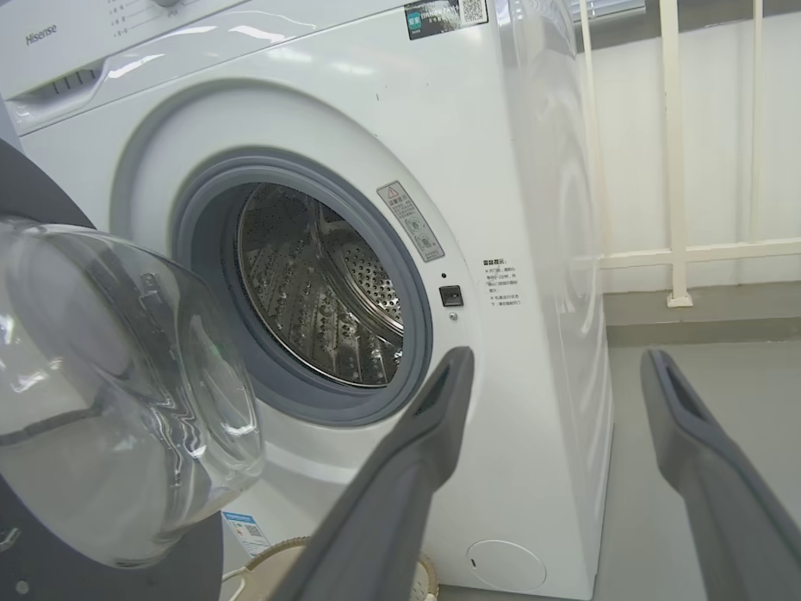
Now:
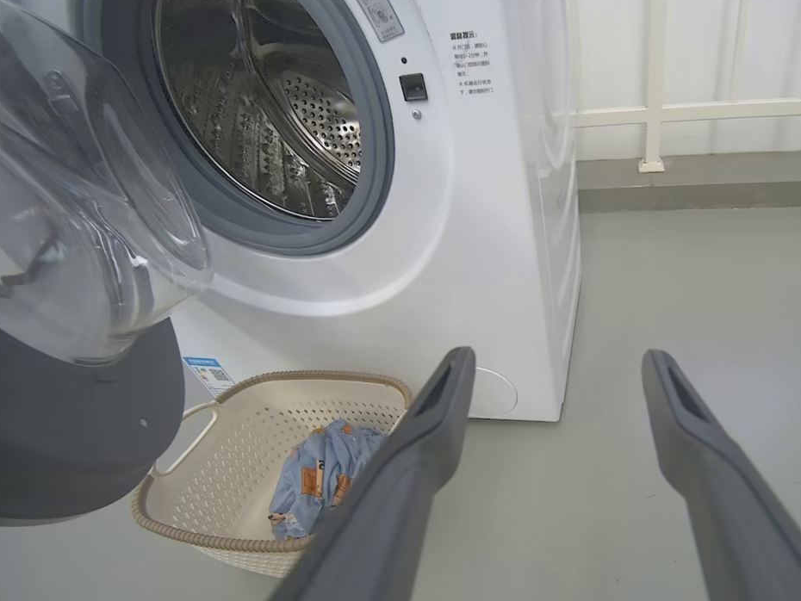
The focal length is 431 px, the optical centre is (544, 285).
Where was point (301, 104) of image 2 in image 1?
[358, 269]
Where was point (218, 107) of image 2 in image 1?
[285, 278]
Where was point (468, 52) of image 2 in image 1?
[499, 275]
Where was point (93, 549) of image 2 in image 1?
out of view
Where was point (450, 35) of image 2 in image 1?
[483, 262]
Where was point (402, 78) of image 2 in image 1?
[441, 289]
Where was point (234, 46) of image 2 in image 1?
[306, 226]
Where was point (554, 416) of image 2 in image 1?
[586, 593]
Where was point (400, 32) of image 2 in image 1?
[441, 254]
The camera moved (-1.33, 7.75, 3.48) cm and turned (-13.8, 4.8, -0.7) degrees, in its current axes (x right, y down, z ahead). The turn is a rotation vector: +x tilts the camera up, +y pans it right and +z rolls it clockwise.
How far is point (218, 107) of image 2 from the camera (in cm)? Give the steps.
Same point in image 1: (285, 278)
Lens distortion: too large to triangulate
Depth ≈ 52.8 cm
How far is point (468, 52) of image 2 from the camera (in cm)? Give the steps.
Same point in image 1: (499, 275)
Lens distortion: small
Corrected for the turn = (499, 275) rotated by (13.8, -4.8, 0.7) degrees = (460, 167)
Parallax in y = 167 − 52 = 115 px
Pixels from centre = 167 − 285 = -118 px
Depth = (focal length × move down − pixels from centre × move ahead) / parallax = (431 × 7.75 − (-118) × 3.48) / 115 = (3340.25 − (-410.64)) / 115 = 3750.89 / 115 = 32.6 cm
